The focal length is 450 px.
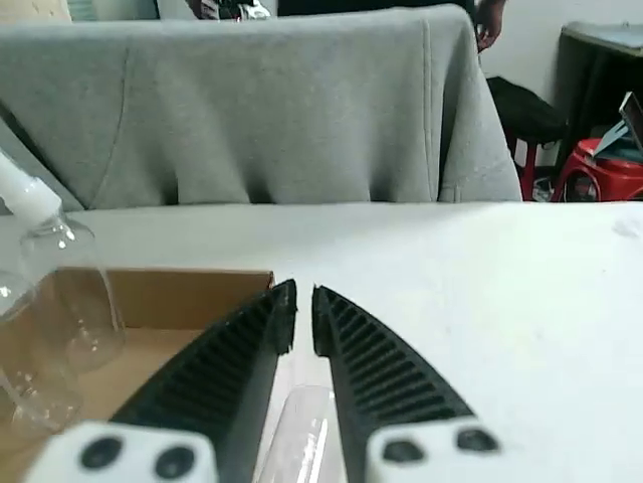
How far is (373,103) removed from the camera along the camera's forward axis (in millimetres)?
432

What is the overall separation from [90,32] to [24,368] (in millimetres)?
268

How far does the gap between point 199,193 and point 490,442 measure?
0.45m

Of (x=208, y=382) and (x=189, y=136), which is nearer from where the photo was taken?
(x=208, y=382)

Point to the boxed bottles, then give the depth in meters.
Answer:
[60,313], 0.294 meters

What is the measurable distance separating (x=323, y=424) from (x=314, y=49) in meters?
0.31

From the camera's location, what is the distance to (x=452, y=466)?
7.2 cm

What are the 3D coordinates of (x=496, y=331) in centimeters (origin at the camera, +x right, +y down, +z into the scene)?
(11.9, 6.5, 32.7)

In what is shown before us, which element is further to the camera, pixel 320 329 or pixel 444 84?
pixel 444 84

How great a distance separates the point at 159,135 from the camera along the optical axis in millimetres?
428

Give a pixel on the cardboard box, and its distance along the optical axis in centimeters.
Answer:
(152, 292), 31.1 centimeters

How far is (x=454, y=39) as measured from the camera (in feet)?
1.31

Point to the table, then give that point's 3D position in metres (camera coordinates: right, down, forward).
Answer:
(502, 303), at (0.134, 0.048, 0.357)

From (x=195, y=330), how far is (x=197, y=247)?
0.411 ft

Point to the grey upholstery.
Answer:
(252, 112)

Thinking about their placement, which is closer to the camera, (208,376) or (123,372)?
(208,376)

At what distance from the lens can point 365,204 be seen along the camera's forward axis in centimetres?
51.1

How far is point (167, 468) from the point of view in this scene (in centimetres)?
7.0

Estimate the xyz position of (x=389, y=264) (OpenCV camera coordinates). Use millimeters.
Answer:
(52, 20, 407)

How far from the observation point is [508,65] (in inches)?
82.23

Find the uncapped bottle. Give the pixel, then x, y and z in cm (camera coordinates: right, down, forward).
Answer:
(296, 443), at (-1.9, 11.0, 24.9)

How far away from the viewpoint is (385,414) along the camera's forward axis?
88mm
